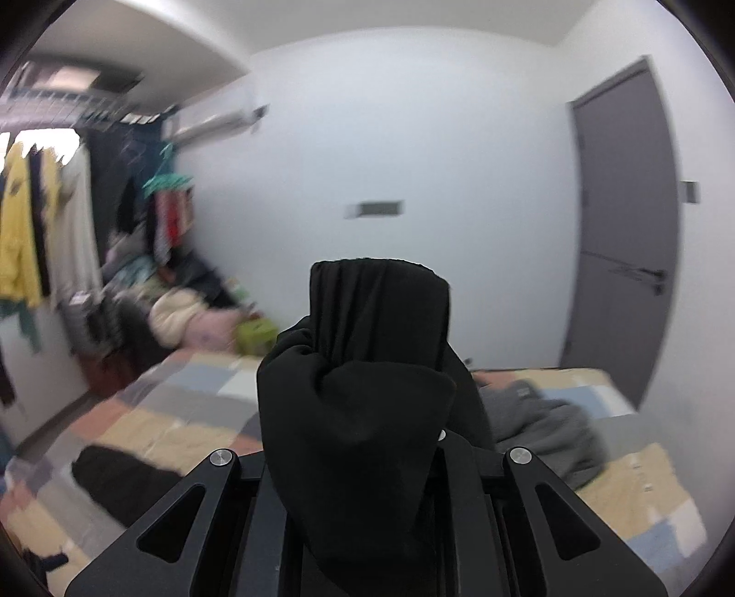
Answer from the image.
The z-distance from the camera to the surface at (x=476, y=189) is 1.41 m.
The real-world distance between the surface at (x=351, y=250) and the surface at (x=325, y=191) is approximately 0.39 m.
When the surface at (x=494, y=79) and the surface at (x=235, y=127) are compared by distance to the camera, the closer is the surface at (x=494, y=79).
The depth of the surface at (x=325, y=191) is 1.57 m.
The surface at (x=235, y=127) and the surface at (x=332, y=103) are 0.71 m apart.
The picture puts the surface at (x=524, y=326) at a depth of 1.58 m.
